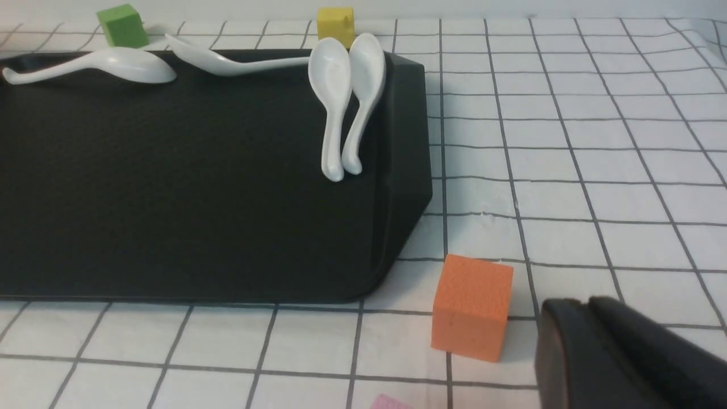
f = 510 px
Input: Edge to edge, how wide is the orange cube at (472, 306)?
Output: approximately 33 mm
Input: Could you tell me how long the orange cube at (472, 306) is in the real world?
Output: approximately 49 mm
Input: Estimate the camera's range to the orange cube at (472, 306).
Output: approximately 234 mm
